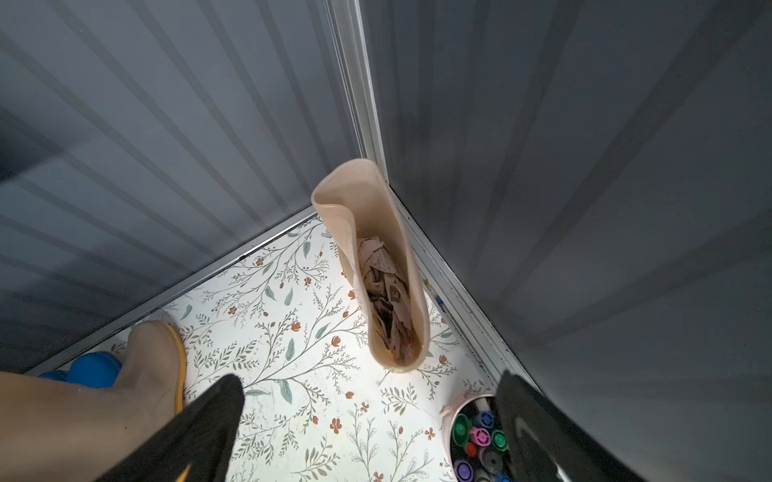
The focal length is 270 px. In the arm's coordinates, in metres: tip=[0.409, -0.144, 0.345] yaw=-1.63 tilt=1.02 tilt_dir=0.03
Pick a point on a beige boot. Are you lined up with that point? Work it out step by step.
Beige boot: at (70, 429)
Going straight down, the gripper lands at: (411, 409)
Error right in the picture ≈ -0.346 m
Error up in the picture ≈ -0.021 m
Picture right, in the arm's axes = (cos(yaw), sin(yaw)) = (cos(-1.63), sin(-1.63)) = (-0.059, -0.998)
Picture up, in the arm's axes = (-sin(yaw), cos(yaw)) = (0.998, -0.059)
Move = error right * picture right + error up * picture up = -0.346 * (-0.059, -0.998) + (-0.021) * (0.998, -0.059) = (-0.001, 0.347) m
Target = tip + move = (0.409, -0.144) + (-0.001, 0.347) = (0.408, 0.203) m
Distance to move = sqrt((-0.001)^2 + 0.347^2) = 0.347 m
Lined up (within 0.02 m)? 0.347 >= 0.02, so no
